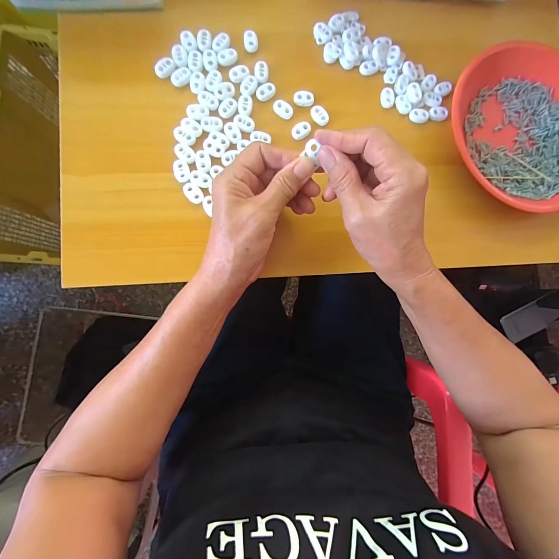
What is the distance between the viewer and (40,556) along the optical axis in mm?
179

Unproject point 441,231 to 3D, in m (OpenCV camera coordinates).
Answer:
(0.200, -0.060, 0.341)

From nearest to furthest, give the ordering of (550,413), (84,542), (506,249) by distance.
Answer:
(84,542) < (550,413) < (506,249)

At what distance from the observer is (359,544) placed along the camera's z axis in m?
0.180

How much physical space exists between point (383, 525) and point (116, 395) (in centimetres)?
22.5

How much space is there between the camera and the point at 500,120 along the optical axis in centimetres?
33.2

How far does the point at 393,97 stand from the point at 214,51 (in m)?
0.203

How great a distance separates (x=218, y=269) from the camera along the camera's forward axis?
9.00 inches

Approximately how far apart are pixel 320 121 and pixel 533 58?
270mm

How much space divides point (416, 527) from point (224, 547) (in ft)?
0.417

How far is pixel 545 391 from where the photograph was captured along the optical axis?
257 millimetres

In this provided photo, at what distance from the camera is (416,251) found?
219 millimetres

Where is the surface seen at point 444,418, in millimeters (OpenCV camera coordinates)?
(214, 179, 357)

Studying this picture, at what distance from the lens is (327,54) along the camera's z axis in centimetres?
30.9

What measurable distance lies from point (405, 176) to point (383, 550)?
246 millimetres

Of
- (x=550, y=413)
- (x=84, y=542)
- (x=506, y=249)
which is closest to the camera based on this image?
(x=84, y=542)

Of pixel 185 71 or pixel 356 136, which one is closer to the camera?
pixel 356 136

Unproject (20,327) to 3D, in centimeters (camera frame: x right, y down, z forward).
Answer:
(-67.4, 12.4, 71.8)

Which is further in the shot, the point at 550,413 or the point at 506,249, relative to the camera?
the point at 506,249

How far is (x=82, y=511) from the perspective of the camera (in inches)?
7.90

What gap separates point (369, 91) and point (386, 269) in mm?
227

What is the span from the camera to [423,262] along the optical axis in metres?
0.225
